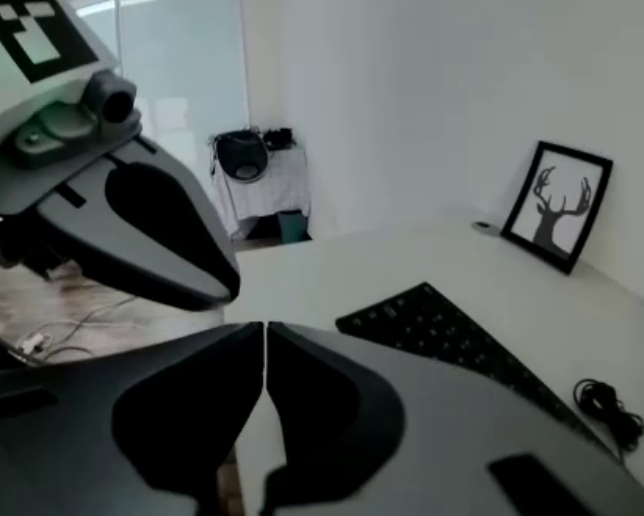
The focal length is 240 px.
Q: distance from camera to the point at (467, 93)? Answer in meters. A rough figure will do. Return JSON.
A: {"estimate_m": 0.46}
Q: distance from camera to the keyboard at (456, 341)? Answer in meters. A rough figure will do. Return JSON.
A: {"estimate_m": 0.23}
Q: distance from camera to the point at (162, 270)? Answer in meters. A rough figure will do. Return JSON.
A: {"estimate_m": 0.08}
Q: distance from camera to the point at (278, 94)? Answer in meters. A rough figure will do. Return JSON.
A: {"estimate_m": 1.71}
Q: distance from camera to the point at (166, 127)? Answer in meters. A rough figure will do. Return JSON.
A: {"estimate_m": 1.56}
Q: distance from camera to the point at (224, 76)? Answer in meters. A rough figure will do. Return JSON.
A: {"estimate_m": 1.52}
